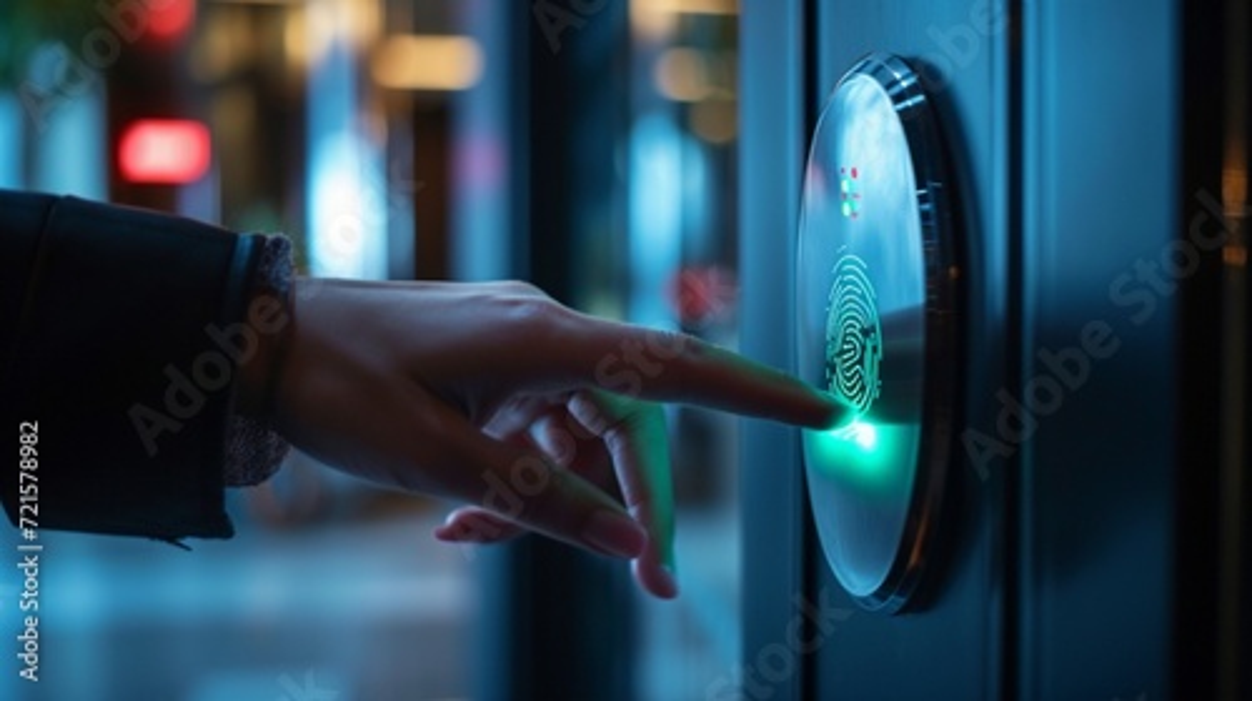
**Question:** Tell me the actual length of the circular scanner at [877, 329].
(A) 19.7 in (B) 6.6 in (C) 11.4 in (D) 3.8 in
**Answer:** (B)

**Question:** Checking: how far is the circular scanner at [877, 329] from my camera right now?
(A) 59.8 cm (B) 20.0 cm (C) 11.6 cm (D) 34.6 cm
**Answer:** (A)

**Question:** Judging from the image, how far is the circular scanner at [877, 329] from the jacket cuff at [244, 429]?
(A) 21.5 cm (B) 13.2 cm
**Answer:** (A)

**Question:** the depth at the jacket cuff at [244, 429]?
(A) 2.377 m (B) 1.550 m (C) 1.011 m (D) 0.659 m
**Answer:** (D)

